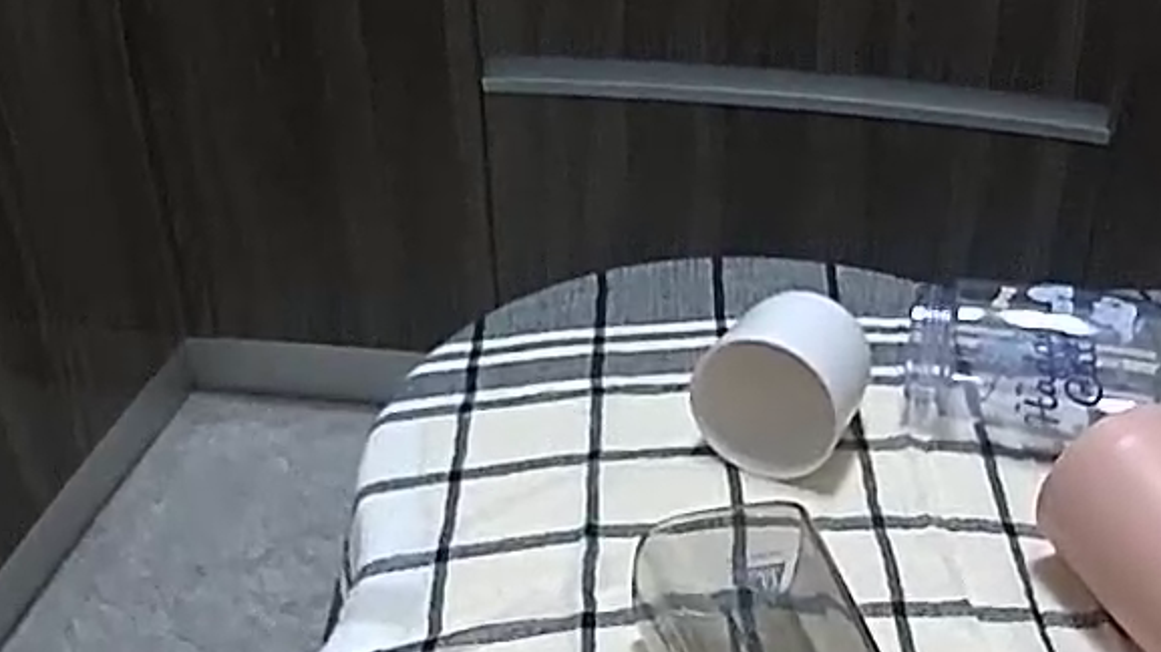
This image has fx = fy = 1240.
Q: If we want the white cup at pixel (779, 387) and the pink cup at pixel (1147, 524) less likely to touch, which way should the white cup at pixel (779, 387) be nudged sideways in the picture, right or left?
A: Left.
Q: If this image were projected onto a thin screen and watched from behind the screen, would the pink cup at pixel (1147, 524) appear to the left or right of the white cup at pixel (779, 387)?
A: Left.
